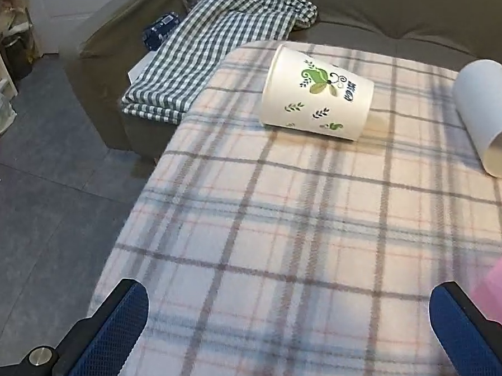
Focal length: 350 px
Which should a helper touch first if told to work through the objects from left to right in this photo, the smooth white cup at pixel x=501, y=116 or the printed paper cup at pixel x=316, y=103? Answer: the printed paper cup
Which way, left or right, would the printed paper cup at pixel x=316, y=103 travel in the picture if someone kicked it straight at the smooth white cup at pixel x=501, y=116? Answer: right
